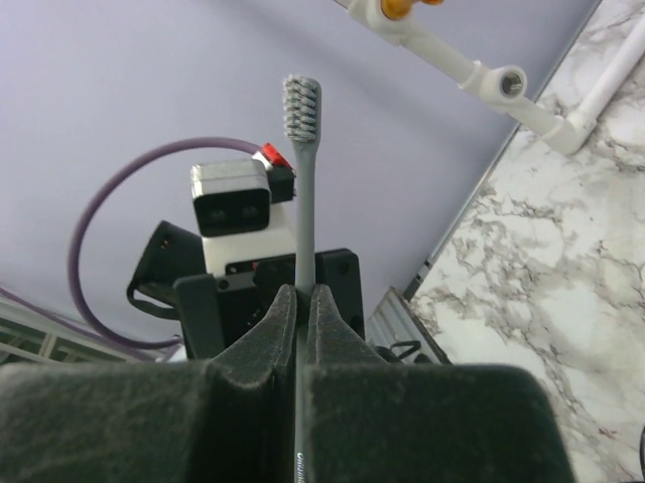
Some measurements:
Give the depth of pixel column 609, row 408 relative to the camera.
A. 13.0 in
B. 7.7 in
A

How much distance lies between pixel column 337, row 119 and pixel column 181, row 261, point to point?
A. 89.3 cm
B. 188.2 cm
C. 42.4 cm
C

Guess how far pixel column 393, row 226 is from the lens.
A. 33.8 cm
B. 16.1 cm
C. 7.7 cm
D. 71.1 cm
D

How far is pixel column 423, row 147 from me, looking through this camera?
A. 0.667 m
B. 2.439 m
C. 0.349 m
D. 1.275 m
A

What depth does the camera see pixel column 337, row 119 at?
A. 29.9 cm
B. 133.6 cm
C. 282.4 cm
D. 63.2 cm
D

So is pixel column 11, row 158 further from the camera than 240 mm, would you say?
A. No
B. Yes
B

